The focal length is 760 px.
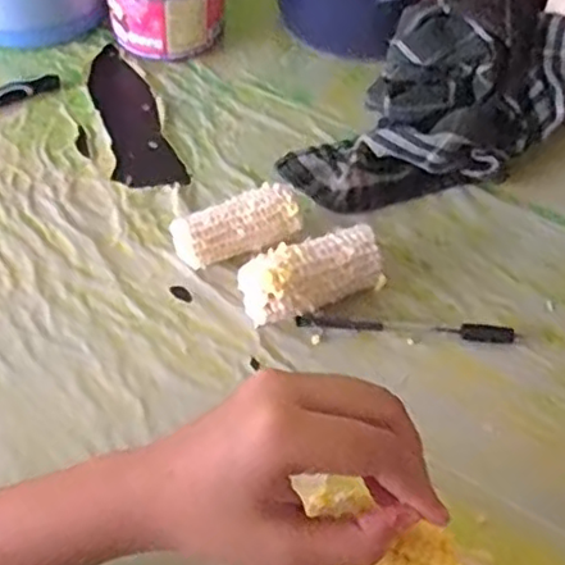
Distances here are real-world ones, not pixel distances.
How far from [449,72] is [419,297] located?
0.161m

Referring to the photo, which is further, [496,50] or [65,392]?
[496,50]

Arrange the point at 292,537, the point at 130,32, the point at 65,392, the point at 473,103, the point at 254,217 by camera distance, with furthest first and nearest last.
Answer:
the point at 130,32 → the point at 473,103 → the point at 254,217 → the point at 65,392 → the point at 292,537

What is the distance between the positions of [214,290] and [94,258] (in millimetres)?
84

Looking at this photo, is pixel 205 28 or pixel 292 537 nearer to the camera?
pixel 292 537

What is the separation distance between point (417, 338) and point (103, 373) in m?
0.190

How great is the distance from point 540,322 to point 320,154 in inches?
7.38

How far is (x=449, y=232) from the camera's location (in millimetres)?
520

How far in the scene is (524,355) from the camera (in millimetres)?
467

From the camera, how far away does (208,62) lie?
2.050ft

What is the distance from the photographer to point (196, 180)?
54.6 cm

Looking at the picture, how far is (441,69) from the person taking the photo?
0.530m

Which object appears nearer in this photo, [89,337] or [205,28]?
[89,337]

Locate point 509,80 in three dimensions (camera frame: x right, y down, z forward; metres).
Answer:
(0.158, -0.142, 0.548)

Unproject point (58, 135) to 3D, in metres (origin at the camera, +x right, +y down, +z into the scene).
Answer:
(-0.170, -0.112, 0.566)

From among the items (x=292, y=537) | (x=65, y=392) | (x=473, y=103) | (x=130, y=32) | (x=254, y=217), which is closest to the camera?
(x=292, y=537)

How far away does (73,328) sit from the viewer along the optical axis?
18.23 inches

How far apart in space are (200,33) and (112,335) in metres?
0.277

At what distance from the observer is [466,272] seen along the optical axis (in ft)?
1.644

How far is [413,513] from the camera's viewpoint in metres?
0.292

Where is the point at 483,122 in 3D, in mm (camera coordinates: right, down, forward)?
(139, -112, 544)

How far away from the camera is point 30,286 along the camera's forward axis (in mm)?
483

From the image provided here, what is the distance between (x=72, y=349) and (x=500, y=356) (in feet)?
0.839
